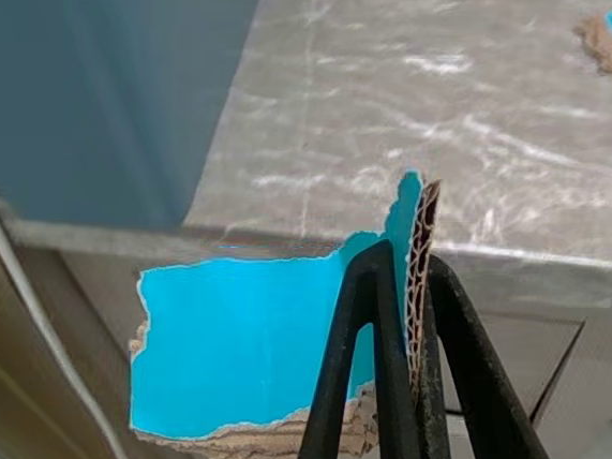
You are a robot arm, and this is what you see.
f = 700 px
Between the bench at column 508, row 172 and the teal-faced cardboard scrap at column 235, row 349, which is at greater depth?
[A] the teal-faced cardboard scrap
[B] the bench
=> B
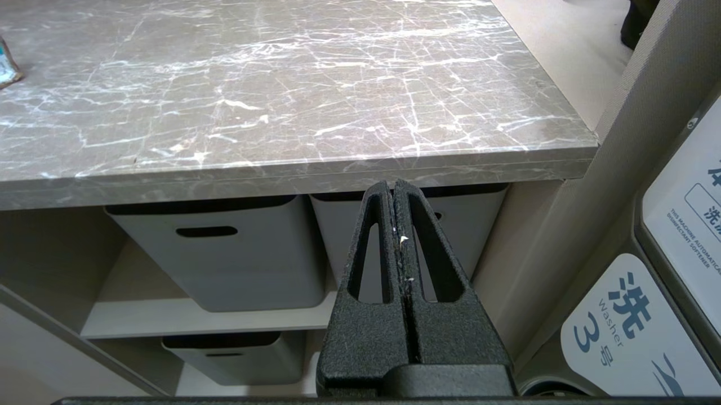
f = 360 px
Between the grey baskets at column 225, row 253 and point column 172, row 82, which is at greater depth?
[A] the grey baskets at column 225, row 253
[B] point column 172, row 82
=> A
